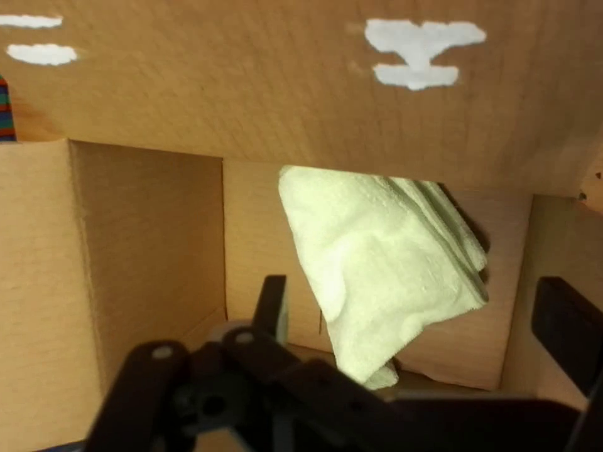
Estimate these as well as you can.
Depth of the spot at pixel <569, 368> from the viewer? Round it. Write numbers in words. Five inches
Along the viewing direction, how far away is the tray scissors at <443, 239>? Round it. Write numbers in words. Not in the image
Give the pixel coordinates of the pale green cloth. <386, 251>
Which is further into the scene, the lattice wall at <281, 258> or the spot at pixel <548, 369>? Not in frame
